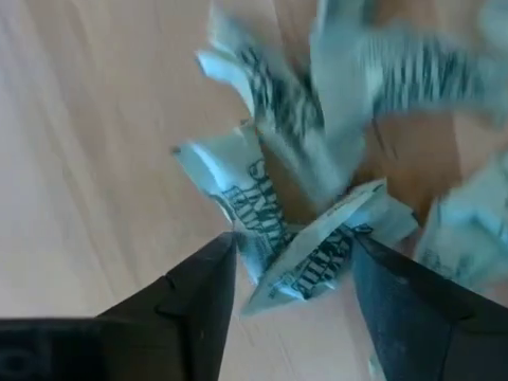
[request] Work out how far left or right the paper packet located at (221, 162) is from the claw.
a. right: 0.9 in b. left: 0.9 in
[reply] b
